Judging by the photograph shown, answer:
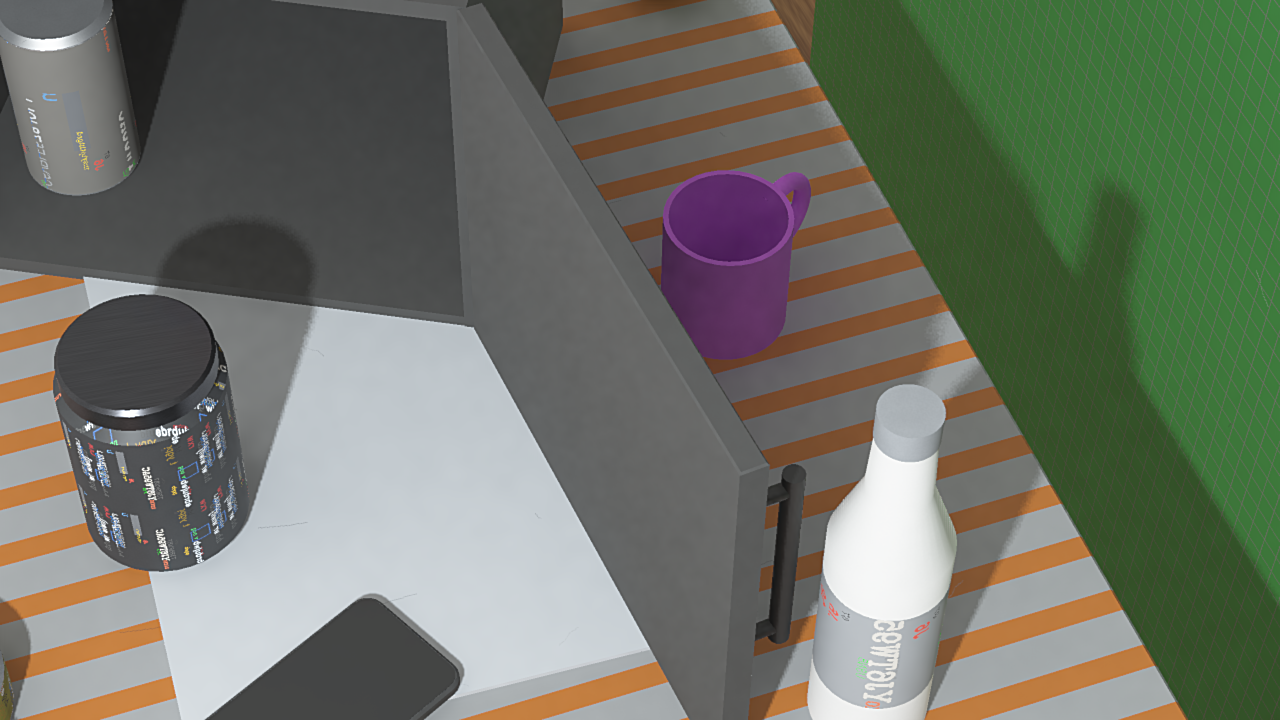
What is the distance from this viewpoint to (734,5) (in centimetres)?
160.1

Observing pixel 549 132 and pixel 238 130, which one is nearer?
pixel 549 132

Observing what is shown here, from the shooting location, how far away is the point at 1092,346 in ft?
5.646

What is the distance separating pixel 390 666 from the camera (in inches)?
49.83

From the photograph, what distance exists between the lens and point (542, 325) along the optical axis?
4.191 feet

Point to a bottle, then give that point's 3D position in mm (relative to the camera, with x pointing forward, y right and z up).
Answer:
(886,572), at (1140, 111, -96)

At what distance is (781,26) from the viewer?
1589 millimetres

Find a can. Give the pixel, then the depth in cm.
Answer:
(69, 93), 140.6 cm

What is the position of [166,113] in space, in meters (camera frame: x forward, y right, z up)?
(1.517, -0.284, 0.148)

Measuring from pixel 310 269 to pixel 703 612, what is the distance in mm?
382

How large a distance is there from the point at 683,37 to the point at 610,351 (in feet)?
1.482

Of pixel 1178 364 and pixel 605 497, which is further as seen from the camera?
pixel 1178 364

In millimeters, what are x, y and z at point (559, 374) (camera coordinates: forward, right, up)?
(1277, -41, -7)

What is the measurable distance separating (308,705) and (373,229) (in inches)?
12.68

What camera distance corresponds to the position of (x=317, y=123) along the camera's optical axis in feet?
4.965

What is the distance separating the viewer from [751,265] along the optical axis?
4.446 ft

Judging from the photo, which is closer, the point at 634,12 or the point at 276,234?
the point at 276,234

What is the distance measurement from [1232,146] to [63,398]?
676 millimetres

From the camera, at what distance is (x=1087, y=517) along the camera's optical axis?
180.7 cm
